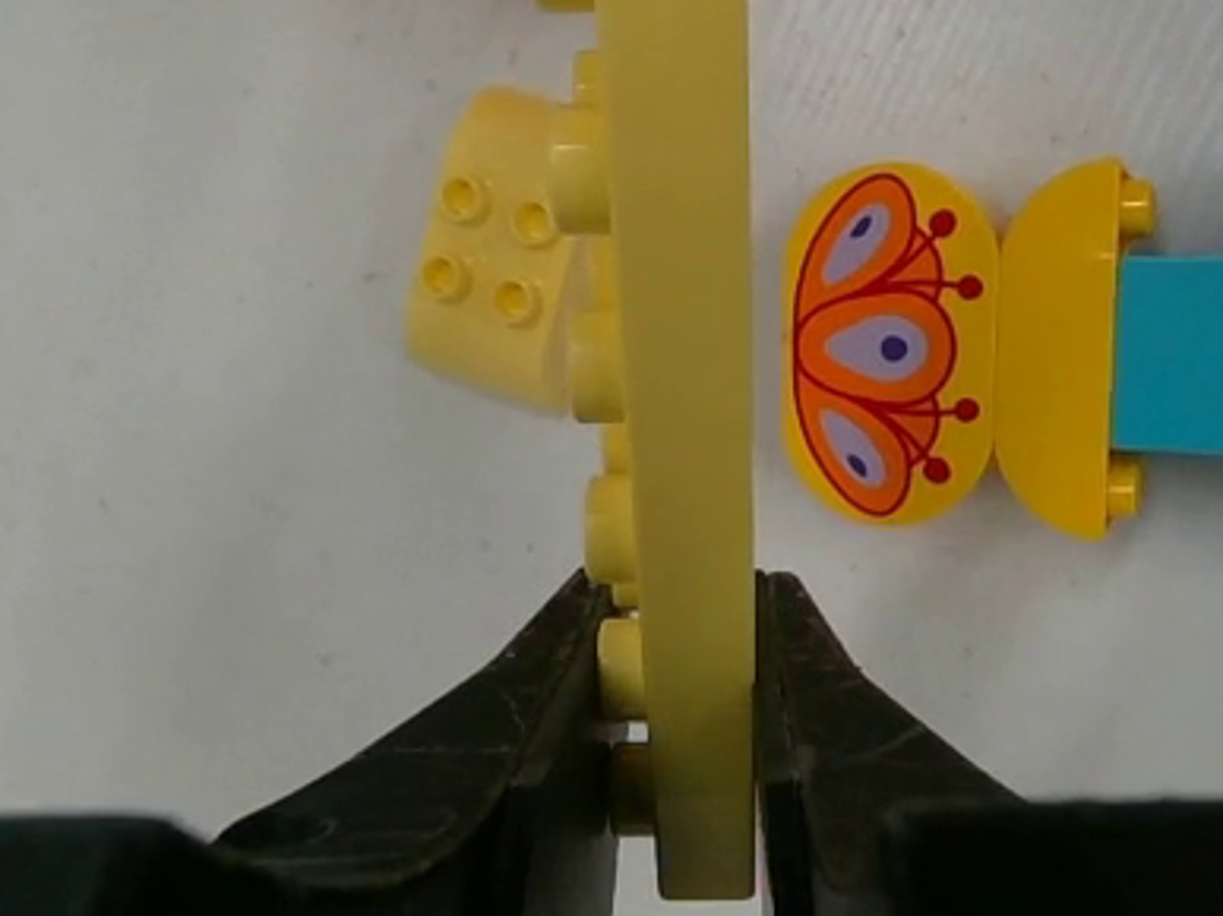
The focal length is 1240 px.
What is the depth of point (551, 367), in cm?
25.2
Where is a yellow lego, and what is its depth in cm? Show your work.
Pixel: (488, 301)
Endpoints: (484, 390), (498, 90)
Size in pixels = sqrt((498 - 484)^2 + (390 - 90)^2) = 300 px
Actual size: about 6.1 cm
Depth = focal length * actual size / size in pixels = 1240 * 6.1 / 300 = 25.2 cm
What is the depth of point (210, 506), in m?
0.29
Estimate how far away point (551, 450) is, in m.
0.27
